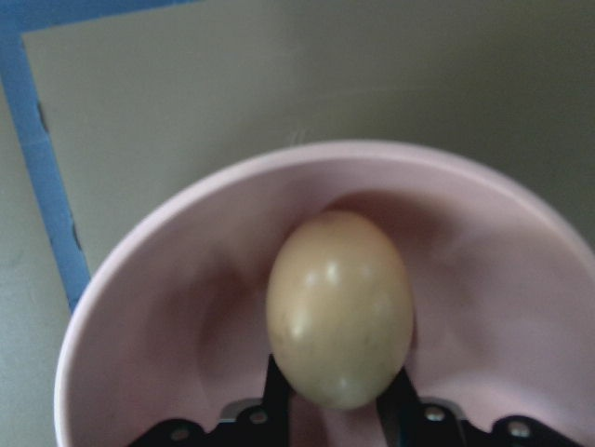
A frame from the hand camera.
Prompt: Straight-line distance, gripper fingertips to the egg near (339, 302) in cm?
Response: About 6.4 cm.

